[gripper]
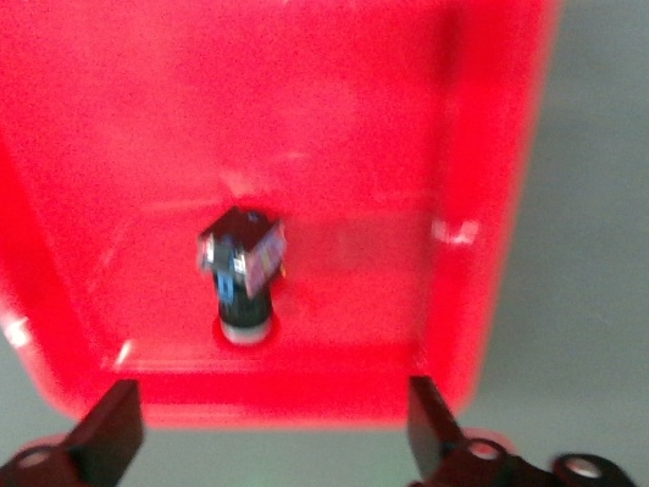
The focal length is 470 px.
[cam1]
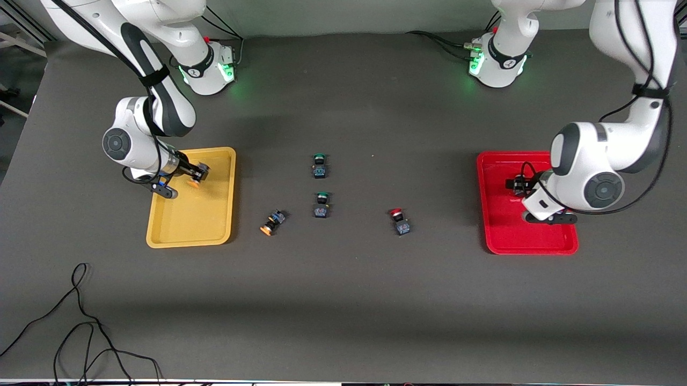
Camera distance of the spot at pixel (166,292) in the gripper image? The range from the camera to the spot at pixel (166,292) in the gripper image is 0.276 m.
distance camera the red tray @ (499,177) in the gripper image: From the look of it, the red tray @ (499,177) in the gripper image is 0.211 m from the camera.
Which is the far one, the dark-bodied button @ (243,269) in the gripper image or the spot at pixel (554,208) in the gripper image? Comparing how far the dark-bodied button @ (243,269) in the gripper image and the spot at pixel (554,208) in the gripper image are from the camera, the farther is the spot at pixel (554,208) in the gripper image.
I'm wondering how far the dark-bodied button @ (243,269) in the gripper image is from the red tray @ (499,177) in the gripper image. The estimated distance from the dark-bodied button @ (243,269) in the gripper image to the red tray @ (499,177) in the gripper image is 0.121 m.
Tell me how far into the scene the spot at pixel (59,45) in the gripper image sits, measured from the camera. From where the picture was taken, the spot at pixel (59,45) in the gripper image is about 0.198 m away.
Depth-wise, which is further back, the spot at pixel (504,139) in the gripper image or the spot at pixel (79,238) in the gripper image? Seen from the camera, of the spot at pixel (504,139) in the gripper image and the spot at pixel (79,238) in the gripper image the further one is the spot at pixel (79,238) in the gripper image.
